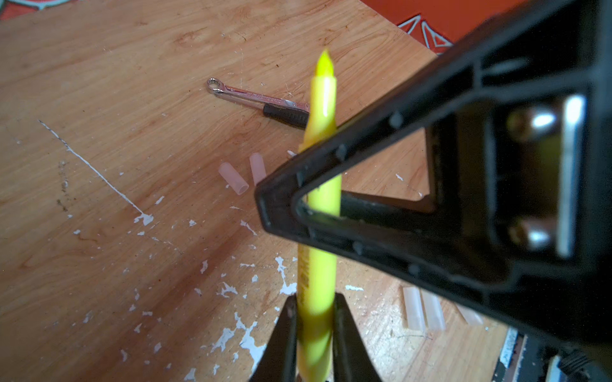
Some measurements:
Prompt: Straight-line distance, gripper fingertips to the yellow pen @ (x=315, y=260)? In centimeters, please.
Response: Approximately 3.0 cm

